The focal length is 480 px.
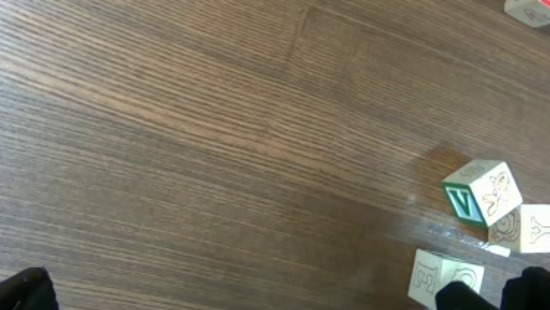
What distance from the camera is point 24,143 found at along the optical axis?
24.1 cm

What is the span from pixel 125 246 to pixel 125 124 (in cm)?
6.4

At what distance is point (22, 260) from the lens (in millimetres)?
242

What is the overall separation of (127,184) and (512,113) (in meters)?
0.256

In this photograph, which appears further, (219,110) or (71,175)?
(219,110)

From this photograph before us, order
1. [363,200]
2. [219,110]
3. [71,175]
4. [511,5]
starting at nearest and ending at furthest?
[71,175], [219,110], [363,200], [511,5]

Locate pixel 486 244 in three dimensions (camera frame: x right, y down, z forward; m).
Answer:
(0.141, 0.060, 0.318)

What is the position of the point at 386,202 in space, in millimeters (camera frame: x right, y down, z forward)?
(69, 29, 298)

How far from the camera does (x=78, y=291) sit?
25.0 cm

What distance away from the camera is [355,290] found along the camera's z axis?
293 millimetres

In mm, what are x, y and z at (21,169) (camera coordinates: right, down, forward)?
(-126, 7, 241)

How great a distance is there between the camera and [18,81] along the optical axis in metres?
0.239

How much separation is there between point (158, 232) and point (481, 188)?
0.188 meters

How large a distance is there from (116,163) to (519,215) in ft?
0.786

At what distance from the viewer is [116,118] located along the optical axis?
0.252 meters

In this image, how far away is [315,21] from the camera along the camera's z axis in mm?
282

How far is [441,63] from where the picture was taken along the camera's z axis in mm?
307

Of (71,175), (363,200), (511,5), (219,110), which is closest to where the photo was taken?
(71,175)

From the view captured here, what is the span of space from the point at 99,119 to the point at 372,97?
159 millimetres

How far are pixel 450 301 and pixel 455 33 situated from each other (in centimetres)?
17.0

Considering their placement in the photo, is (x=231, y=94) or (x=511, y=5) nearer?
(x=231, y=94)

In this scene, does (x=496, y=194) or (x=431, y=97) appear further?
(x=431, y=97)

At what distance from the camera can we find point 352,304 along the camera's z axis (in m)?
0.293
